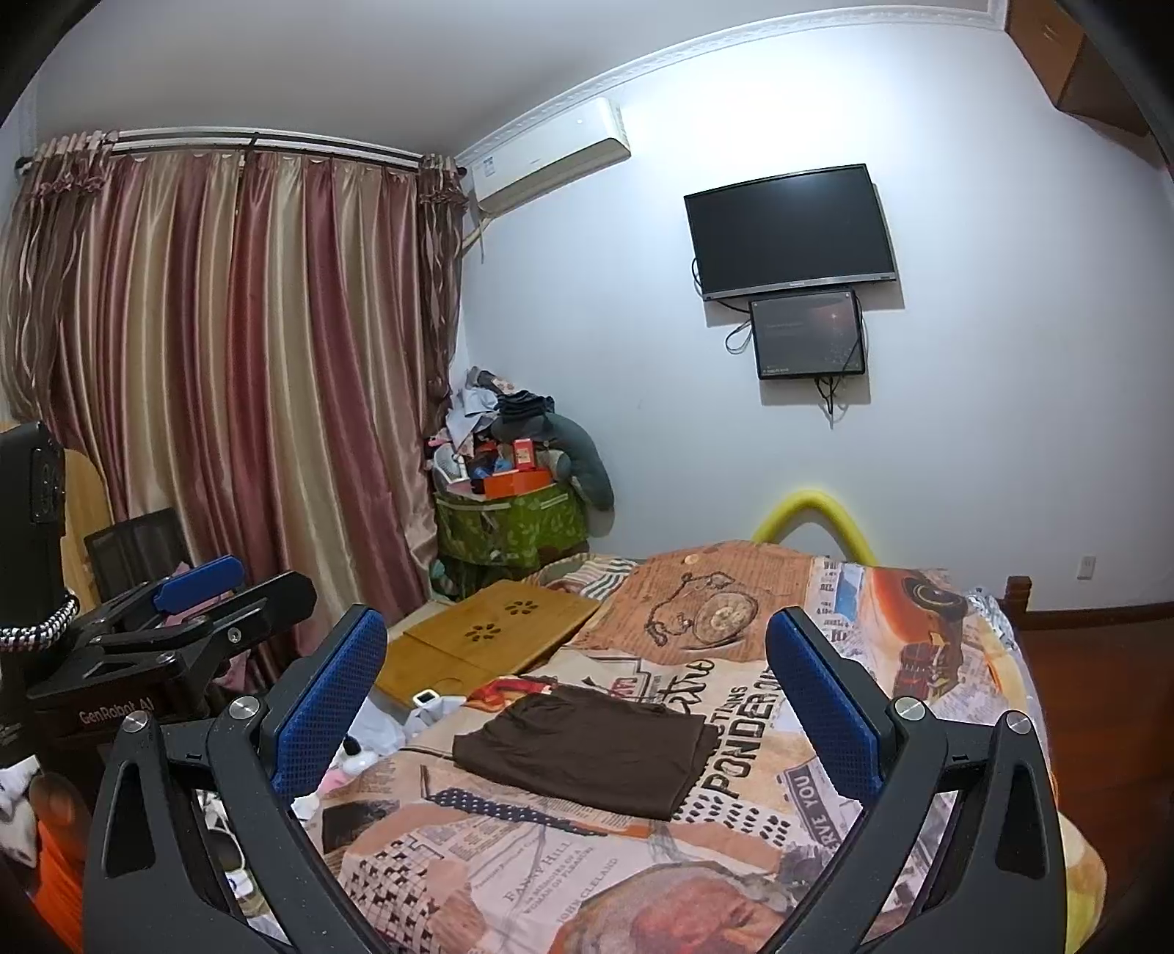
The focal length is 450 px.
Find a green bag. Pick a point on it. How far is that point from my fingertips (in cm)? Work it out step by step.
Where the fingertips would meet: at (577, 614), depth ≈ 12.9 cm
Green bag: at (523, 531), depth ≈ 177.0 cm
Ahead = object depth - fingertip depth = 177.0 - 12.9 = 164.1 cm
Right of the fingertips ≈ -19.7 cm
Down from the fingertips ≈ 12.8 cm
Distance = sqrt(ahead^2 + right^2 + down^2) = sqrt(164.1^2 + (-19.7)^2 + 12.8^2) = 165.8 cm
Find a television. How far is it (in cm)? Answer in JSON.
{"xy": [800, 230], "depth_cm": 122.7}
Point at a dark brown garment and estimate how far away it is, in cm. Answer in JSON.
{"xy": [585, 746], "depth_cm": 45.0}
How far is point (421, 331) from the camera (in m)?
2.117
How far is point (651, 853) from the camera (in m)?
0.272
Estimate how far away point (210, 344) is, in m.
1.268
